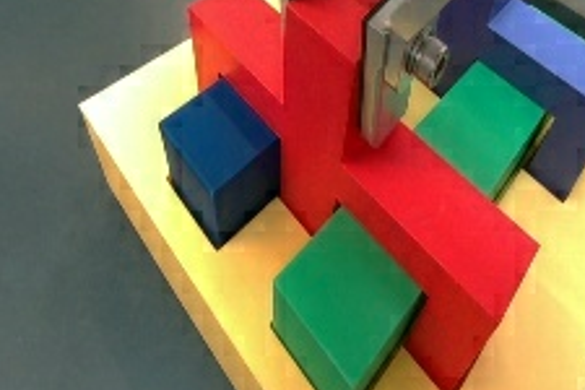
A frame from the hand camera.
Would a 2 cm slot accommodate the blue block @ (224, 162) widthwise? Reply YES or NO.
NO
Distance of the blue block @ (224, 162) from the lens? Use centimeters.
Roughly 15.8 cm.
